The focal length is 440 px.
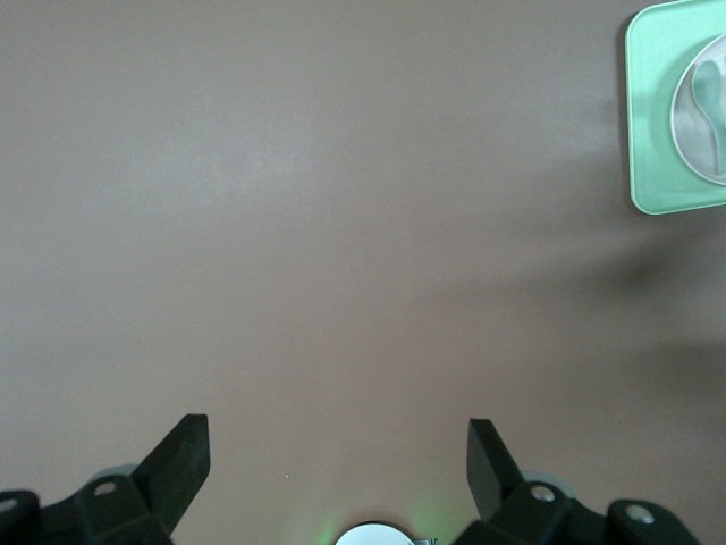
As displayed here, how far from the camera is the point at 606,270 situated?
0.631 m

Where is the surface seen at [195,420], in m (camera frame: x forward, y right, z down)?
(0.143, -0.056, 0.047)

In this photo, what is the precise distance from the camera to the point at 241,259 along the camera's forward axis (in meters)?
0.648

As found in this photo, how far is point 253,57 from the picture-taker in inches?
23.35

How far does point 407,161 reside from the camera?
0.613 m

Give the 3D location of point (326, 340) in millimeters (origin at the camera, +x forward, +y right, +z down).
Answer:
(667, -61, 95)

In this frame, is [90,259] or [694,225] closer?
[694,225]

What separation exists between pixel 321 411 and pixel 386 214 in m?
0.323

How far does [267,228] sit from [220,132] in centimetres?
14.8

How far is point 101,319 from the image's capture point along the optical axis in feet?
2.213

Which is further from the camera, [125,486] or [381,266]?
[381,266]

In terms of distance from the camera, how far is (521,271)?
2.088 feet

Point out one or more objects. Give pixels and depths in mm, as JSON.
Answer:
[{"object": "tray", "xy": [647, 170], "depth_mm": 597}]

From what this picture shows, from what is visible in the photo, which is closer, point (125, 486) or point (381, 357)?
point (125, 486)

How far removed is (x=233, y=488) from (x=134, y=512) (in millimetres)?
713

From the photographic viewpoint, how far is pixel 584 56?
22.75 inches

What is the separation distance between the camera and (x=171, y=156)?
2.042 ft

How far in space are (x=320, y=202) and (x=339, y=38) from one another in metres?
0.220
